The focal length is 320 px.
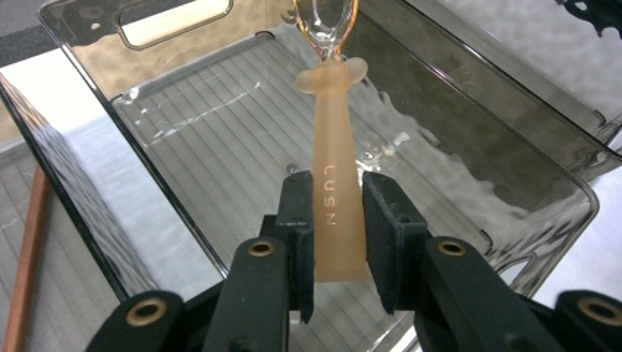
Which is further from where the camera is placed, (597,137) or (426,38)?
(597,137)

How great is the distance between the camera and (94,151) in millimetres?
213

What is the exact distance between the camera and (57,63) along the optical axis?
0.242 metres

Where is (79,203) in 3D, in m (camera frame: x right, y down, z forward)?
(-0.097, 0.011, 0.133)

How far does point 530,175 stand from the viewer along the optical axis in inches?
6.51

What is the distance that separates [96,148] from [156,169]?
0.153ft

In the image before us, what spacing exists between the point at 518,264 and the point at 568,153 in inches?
2.83

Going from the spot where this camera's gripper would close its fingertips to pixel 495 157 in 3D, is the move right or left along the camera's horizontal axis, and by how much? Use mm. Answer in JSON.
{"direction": "right", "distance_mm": 93}

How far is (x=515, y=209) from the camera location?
18.5cm

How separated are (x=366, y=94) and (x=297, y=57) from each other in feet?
0.260

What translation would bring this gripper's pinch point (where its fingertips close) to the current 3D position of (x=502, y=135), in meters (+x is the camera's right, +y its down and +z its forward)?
(0.091, -0.029, 0.053)

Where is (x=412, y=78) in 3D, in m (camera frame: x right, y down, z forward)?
(0.062, -0.060, 0.193)

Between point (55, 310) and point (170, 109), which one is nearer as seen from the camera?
point (55, 310)

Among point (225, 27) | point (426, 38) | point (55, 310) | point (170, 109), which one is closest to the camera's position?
point (55, 310)

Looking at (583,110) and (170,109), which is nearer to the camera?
(170,109)

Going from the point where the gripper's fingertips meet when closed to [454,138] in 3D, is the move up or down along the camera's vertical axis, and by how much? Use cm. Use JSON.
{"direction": "up", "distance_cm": 3.0}

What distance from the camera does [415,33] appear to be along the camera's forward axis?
0.208 m

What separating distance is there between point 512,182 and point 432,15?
0.752 feet

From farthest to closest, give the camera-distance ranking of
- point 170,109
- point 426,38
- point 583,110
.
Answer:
1. point 583,110
2. point 170,109
3. point 426,38

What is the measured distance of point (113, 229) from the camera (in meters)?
0.182

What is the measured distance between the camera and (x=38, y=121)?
176 mm

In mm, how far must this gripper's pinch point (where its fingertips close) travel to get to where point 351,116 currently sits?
150

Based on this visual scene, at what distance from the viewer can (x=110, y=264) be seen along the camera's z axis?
11.4cm

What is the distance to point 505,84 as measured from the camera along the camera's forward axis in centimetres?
18.3

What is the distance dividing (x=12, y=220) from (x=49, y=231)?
0.90 inches

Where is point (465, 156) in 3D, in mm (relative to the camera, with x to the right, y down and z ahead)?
(94, -12, 192)

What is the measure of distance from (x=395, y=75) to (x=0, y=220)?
253 millimetres
